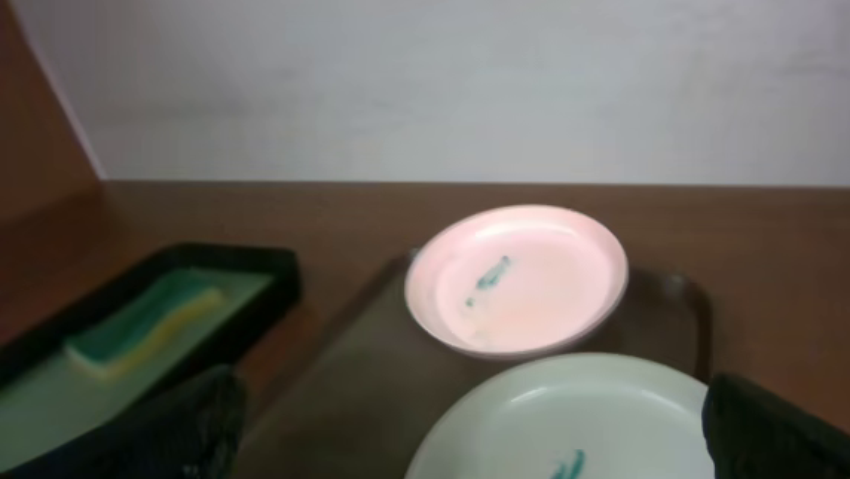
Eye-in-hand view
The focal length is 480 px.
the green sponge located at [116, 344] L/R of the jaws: left
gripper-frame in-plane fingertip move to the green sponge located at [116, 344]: 30.8 centimetres to the left, 20.1 centimetres down
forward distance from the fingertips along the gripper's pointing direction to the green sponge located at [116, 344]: 25.5 centimetres
